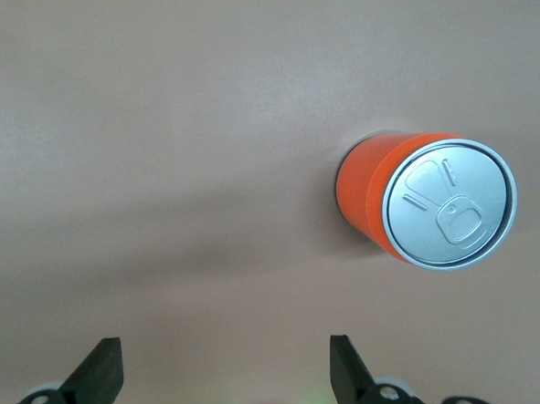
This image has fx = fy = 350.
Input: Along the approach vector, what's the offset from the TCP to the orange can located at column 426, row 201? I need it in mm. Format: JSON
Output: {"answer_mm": 270}
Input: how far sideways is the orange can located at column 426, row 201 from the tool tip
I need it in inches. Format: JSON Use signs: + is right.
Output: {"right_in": 9.0}
